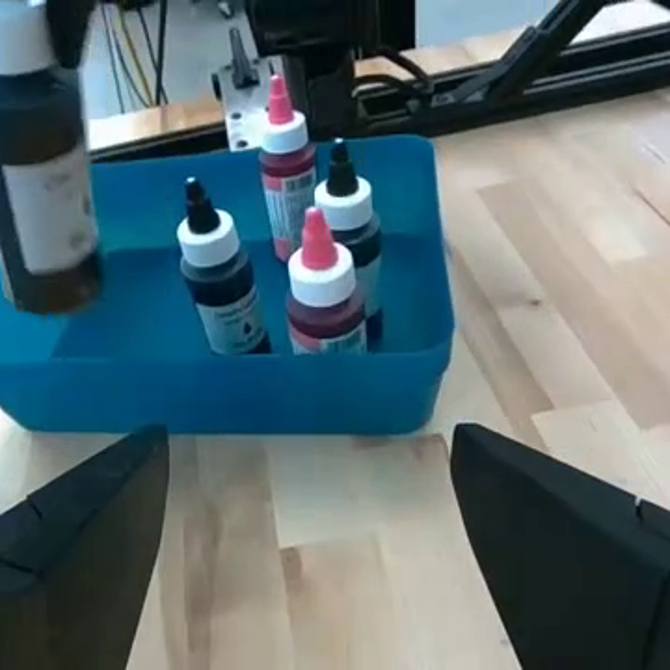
> Should the end effector go left or right so it's aligned with the blue bin seen at (200,382)?
left
> How far must the end effector move forward until its tips are level with the blue bin seen at (200,382)? (Unit: cm)
16.2 centimeters
